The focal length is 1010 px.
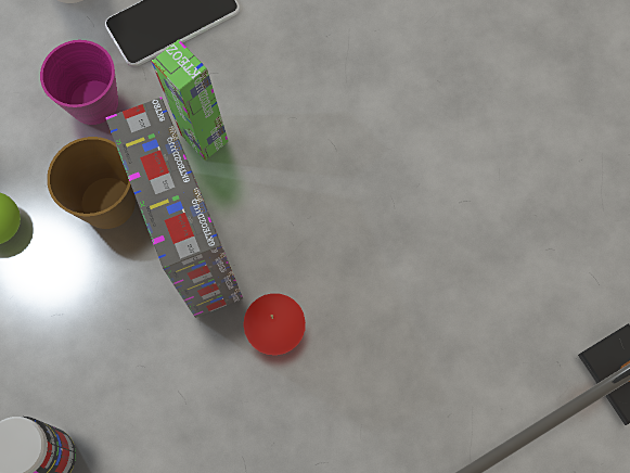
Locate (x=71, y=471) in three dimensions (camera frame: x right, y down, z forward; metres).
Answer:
(-0.255, 0.246, 1.060)

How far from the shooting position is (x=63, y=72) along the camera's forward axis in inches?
45.69

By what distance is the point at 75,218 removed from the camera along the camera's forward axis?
1.15 meters

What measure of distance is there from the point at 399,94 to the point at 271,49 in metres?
0.16

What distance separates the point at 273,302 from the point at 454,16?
1.398 feet

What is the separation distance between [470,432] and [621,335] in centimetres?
19.5

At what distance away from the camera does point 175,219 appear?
36.69 inches

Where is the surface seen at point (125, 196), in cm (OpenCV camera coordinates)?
(-20.0, -4.2, 106.9)

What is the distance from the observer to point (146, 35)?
1208mm

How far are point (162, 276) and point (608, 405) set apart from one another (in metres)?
0.51

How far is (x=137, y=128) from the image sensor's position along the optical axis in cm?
96.0

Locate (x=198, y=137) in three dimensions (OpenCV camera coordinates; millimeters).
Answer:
(-127, -108, 1105)

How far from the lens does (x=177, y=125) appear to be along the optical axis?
1148 millimetres

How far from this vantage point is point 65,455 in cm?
102.7

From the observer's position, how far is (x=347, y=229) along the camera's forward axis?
113.7 centimetres

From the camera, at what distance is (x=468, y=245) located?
3.696ft
